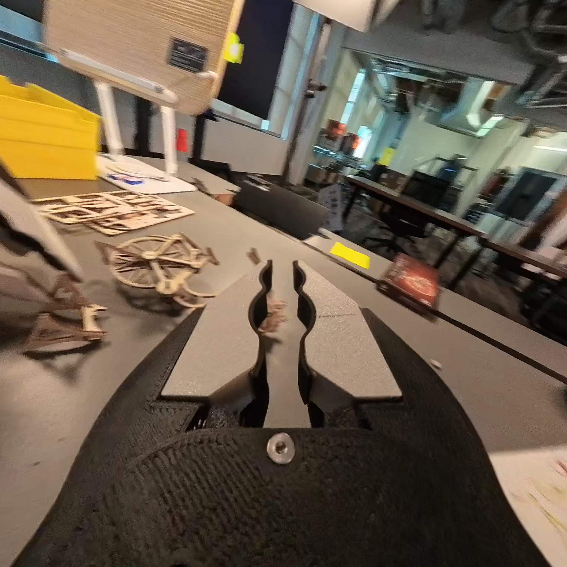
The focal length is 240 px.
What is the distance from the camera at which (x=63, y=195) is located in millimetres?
345

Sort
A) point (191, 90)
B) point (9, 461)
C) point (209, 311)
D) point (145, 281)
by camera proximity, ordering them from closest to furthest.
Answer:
point (209, 311), point (9, 461), point (145, 281), point (191, 90)

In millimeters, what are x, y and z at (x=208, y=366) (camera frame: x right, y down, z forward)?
(-23, 25, 72)

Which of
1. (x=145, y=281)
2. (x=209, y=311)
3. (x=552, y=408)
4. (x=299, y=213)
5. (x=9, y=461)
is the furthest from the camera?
(x=299, y=213)

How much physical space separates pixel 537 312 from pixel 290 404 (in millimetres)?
2050

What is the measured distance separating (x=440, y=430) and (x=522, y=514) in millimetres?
171

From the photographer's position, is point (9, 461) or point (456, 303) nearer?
point (9, 461)

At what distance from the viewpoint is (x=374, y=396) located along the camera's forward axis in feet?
0.210

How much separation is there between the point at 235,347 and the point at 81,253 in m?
0.273

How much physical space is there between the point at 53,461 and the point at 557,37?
18.242ft

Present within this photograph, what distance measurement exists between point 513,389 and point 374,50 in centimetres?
542.2

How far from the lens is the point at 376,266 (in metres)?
0.512

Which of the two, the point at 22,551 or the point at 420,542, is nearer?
the point at 420,542

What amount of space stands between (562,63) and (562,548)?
5.217m

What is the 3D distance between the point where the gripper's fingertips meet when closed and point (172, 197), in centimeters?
42.3

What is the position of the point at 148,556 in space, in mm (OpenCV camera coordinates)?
(-21, 43, 38)

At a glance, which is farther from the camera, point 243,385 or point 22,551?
point 22,551

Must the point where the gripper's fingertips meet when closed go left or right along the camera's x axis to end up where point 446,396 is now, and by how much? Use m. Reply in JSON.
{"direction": "right", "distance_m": 0.044}

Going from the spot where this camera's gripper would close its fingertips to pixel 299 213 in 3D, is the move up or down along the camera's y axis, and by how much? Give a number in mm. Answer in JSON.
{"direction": "up", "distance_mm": 158}

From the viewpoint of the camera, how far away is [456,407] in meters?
0.062

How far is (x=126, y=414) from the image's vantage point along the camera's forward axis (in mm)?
60

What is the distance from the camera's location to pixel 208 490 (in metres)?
0.044

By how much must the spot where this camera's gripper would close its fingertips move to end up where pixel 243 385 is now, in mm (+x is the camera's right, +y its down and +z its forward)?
(-11, 43, -84)

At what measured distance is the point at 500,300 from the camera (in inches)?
113.98

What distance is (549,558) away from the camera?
0.413 feet

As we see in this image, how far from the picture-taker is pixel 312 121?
465.1 cm

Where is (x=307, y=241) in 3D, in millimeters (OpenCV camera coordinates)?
(52, -90, 510)
